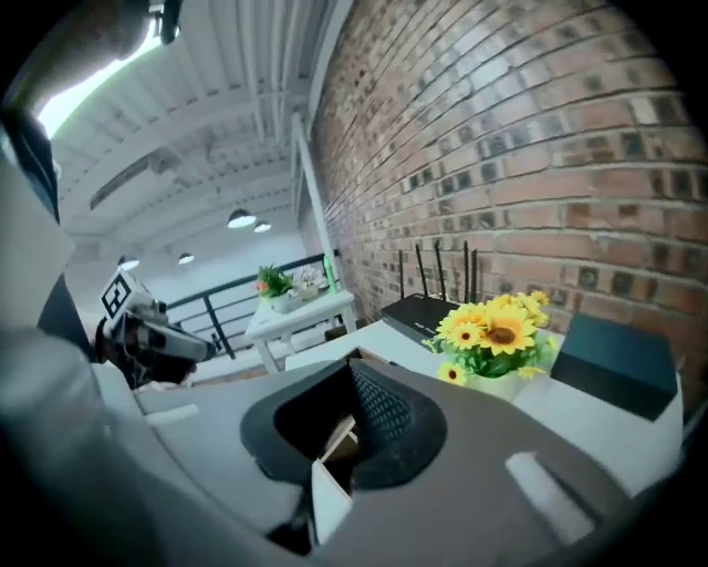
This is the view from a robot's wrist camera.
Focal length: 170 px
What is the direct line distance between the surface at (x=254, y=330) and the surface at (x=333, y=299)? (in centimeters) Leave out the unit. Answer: 43.6
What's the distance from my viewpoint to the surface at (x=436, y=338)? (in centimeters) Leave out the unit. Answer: 25.8
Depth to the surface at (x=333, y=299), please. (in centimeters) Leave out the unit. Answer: 90.9
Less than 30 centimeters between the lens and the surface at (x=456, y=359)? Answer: Yes
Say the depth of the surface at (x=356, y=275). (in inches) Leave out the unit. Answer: 57.8
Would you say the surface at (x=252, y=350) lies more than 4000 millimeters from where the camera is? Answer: No
